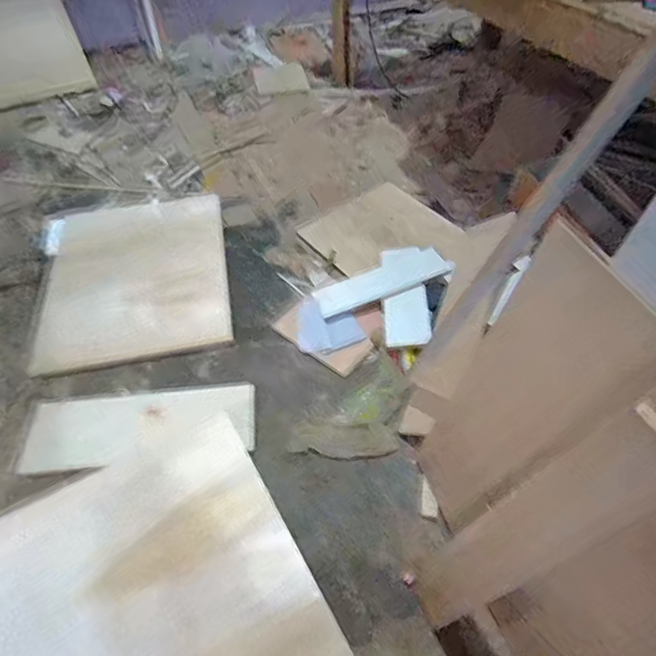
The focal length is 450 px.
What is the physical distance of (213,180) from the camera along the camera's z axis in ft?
6.73

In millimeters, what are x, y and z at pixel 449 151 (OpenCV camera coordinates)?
(548, -793, 2008)

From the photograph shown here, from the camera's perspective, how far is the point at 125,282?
1633 millimetres

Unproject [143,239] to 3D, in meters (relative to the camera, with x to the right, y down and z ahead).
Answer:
(-0.712, -0.343, 1.758)

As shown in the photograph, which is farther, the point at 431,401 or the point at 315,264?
the point at 315,264

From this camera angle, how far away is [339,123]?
2163 millimetres

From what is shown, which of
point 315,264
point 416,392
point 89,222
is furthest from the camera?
point 89,222

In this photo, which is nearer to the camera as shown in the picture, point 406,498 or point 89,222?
point 406,498

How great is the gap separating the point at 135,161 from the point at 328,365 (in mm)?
1452

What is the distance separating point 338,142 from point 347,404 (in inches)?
54.01

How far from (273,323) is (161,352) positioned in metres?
0.37

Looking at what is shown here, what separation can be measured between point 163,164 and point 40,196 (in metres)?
0.54

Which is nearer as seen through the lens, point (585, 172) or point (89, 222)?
point (585, 172)

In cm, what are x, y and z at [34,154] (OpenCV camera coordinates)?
(-138.6, -82.1, 217.9)

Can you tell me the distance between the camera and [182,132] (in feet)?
7.28

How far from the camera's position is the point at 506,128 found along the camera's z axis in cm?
172.6

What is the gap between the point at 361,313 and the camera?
4.833ft

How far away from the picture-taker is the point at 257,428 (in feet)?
4.09

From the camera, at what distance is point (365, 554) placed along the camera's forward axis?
1.07 m

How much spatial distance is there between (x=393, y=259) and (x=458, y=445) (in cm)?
81.0

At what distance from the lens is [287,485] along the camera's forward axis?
3.816 ft

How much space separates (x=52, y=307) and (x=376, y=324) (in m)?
1.10

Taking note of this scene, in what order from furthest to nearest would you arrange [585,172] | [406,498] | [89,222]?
[89,222] > [406,498] > [585,172]
